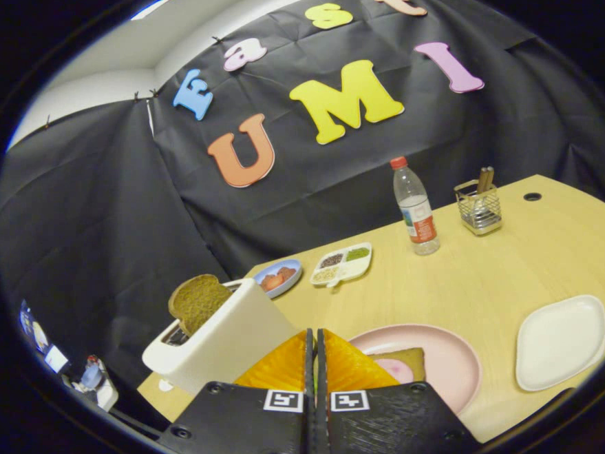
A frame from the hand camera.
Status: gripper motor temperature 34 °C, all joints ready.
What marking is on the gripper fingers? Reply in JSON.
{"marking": "black and white square tags"}
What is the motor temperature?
The gripper motor temperature is 34 °C.
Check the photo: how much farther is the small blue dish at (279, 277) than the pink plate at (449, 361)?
Close to 47.4 centimeters.
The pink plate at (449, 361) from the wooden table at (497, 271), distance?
I get 20.7 centimeters.
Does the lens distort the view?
Yes, it's a wide fisheye view with dark, curved edges.
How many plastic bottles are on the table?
There is one plastic bottle on the table.
